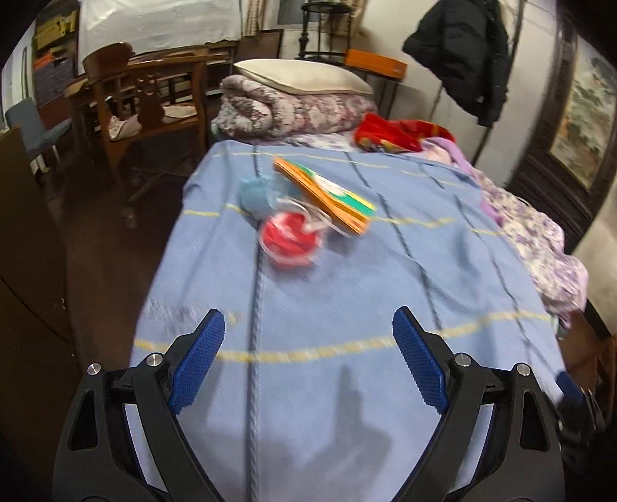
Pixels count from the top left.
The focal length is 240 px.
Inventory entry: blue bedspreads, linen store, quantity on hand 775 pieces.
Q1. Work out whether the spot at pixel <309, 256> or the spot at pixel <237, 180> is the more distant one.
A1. the spot at pixel <237, 180>

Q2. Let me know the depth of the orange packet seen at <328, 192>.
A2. around 0.220 metres

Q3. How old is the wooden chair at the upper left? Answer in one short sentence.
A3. The photo can't show how old the chair is.

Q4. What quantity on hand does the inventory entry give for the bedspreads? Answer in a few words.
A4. 775 pieces

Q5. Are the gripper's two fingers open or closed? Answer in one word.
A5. Open

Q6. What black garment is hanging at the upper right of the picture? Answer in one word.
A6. Jacket

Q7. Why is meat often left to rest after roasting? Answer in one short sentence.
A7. Resting helps the meat keep its juices when it is cut.

